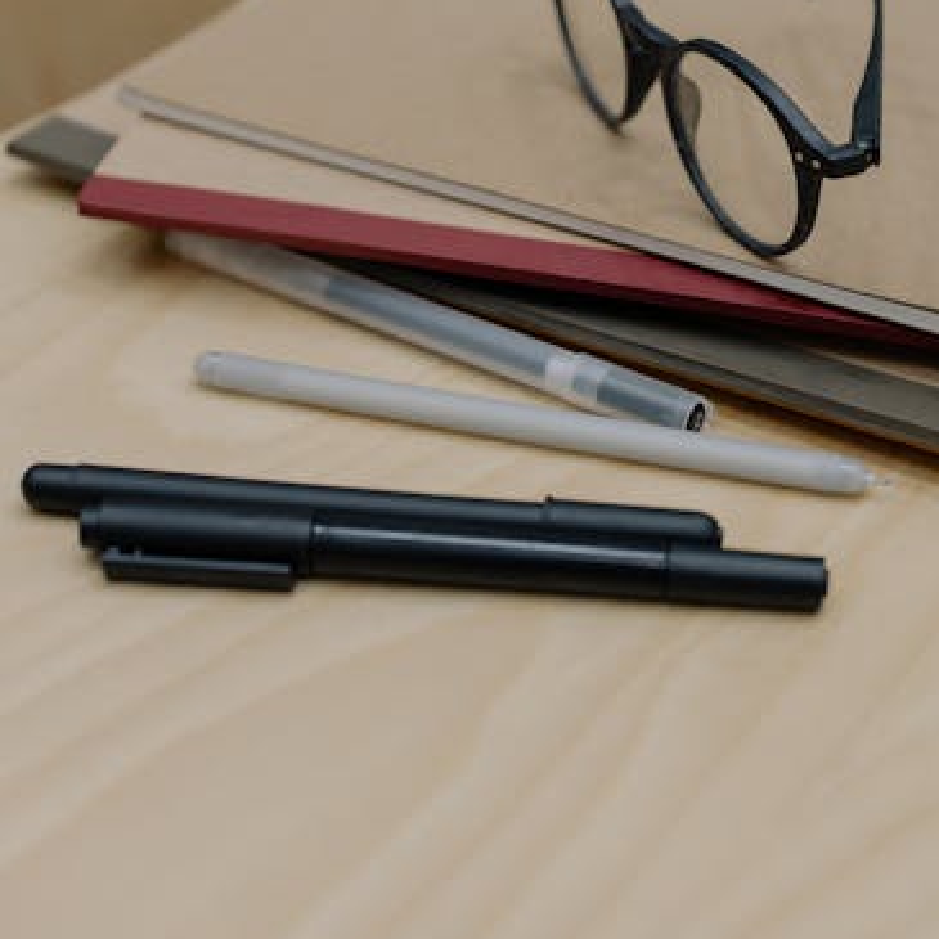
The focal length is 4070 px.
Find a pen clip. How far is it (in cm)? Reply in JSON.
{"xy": [196, 569], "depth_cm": 74.8}
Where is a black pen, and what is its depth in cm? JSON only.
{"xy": [425, 559], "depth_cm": 74.7}
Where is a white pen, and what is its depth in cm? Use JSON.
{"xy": [531, 423], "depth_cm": 79.0}
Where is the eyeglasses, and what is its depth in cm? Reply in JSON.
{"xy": [731, 88], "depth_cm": 85.2}
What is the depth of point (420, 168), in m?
0.833
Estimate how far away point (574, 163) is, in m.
0.834
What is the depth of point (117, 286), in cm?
83.9
